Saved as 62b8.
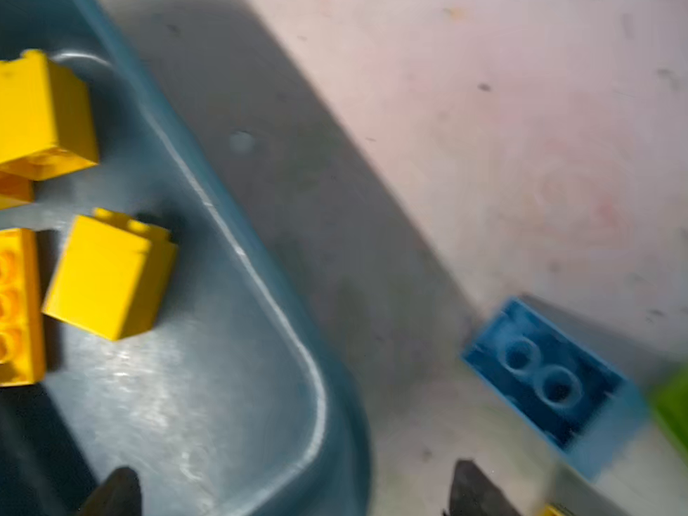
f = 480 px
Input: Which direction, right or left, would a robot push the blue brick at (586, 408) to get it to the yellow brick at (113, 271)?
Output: left
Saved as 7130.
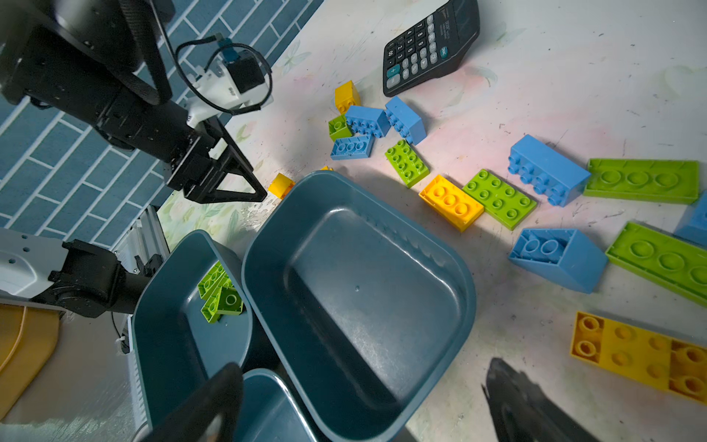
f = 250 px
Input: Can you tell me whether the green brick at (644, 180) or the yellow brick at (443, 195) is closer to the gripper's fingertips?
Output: the yellow brick
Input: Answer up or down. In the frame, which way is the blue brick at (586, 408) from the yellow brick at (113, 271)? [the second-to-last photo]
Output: down
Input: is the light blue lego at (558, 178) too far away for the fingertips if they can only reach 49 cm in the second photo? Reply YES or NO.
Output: NO
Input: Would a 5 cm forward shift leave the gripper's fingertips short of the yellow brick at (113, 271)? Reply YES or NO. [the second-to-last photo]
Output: YES
